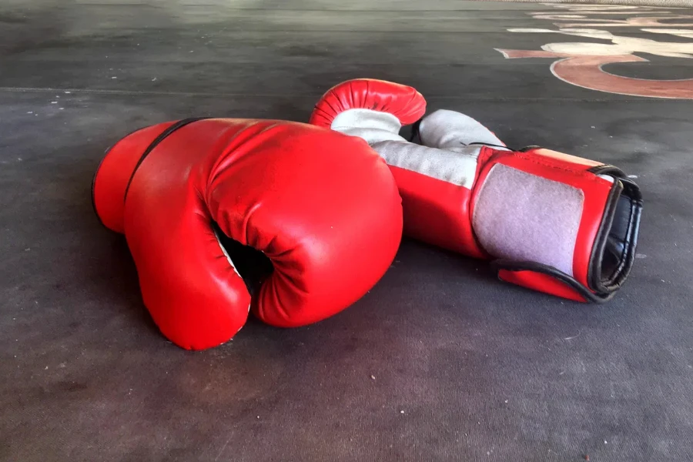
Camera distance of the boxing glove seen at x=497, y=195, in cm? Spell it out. sixty-seven centimetres
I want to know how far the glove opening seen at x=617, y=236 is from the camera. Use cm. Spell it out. sixty-seven centimetres
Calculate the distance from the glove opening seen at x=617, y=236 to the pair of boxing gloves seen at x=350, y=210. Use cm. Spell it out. twenty-four centimetres
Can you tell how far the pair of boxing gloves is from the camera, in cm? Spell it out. sixty centimetres
